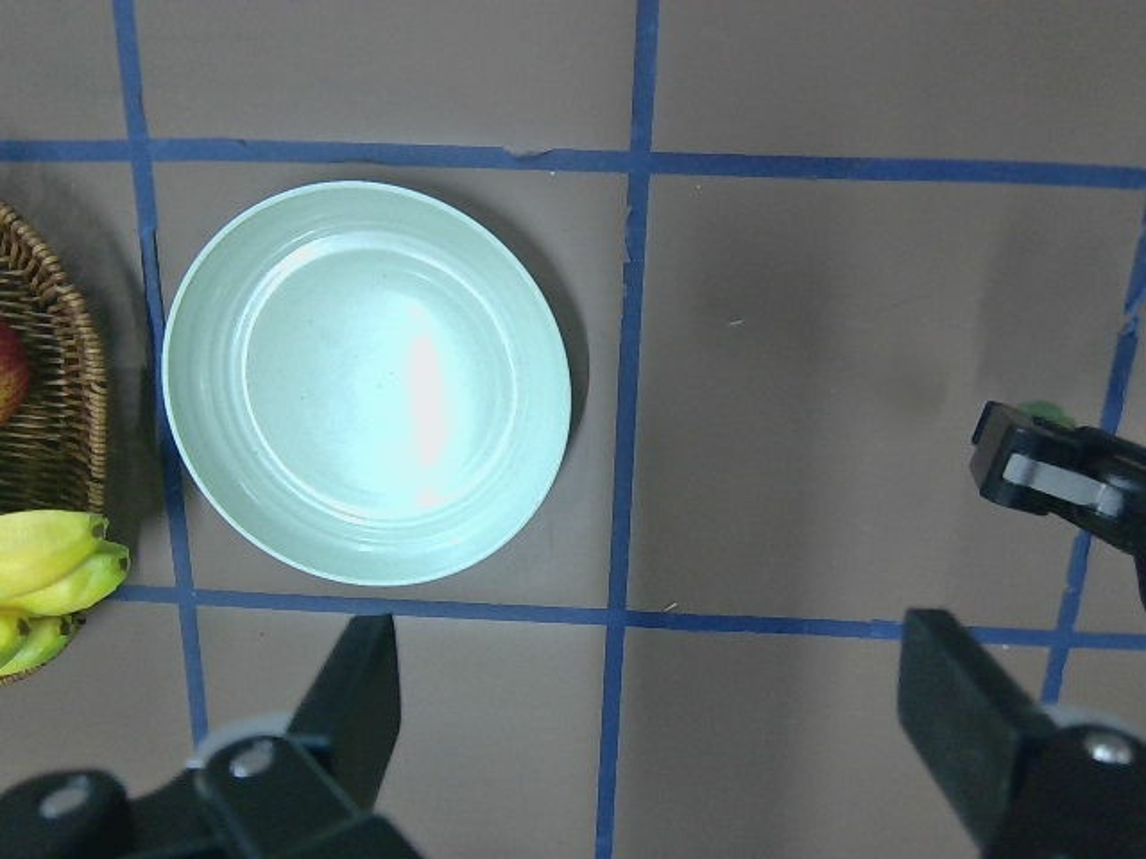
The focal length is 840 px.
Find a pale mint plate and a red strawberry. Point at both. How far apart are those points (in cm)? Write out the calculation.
Pale mint plate: pixel (367, 367), depth: about 41.3 cm
Red strawberry: pixel (13, 358), depth: about 39.2 cm
Gap in the image plane: about 16.1 cm
Depth gap = 41.3 - 39.2 = 2.1 cm
Distance = sqrt(gap in the image plane^2 + depth gap^2) = sqrt(16.1^2 + 2.1^2) = 16.2 cm
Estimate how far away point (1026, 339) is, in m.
0.402
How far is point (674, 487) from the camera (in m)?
0.431
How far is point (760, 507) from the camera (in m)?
0.432
